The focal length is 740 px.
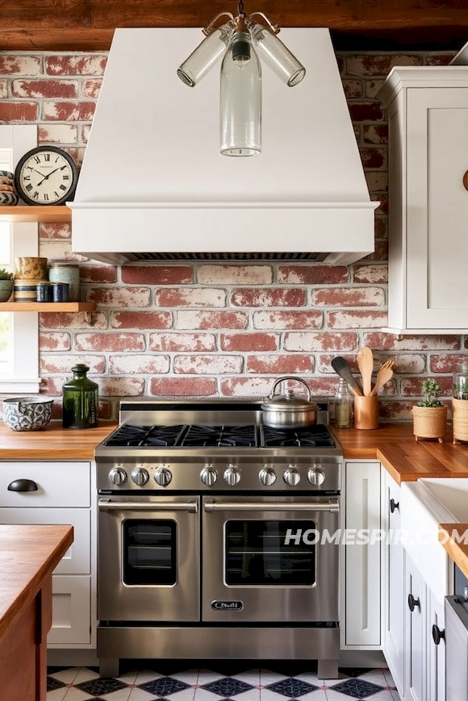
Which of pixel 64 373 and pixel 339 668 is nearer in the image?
pixel 339 668

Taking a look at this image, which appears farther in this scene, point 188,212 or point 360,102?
point 360,102

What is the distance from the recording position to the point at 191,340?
129 inches

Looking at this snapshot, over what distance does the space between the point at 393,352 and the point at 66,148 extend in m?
1.71

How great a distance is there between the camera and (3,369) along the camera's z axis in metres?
3.33

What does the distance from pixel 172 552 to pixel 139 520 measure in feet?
0.54

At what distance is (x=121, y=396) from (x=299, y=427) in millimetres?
846

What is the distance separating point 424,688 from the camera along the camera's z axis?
2021 millimetres

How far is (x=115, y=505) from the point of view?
264 centimetres

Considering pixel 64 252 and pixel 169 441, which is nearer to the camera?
pixel 169 441

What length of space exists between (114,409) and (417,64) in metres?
2.03

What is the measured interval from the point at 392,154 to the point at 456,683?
2167 millimetres

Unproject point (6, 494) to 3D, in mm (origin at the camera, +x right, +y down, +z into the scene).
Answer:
(-844, 532, 2730)

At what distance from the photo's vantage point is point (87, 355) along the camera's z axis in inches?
130

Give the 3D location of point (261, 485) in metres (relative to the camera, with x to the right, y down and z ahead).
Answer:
(0.10, 0.49, 2.66)

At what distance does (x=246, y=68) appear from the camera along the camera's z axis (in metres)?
1.21

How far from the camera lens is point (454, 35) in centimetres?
304

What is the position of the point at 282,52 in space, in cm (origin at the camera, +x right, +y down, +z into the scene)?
(9, -53, 132)

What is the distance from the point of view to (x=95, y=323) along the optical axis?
10.8 feet

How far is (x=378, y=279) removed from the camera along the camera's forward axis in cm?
327

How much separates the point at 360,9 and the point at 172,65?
30.8 inches
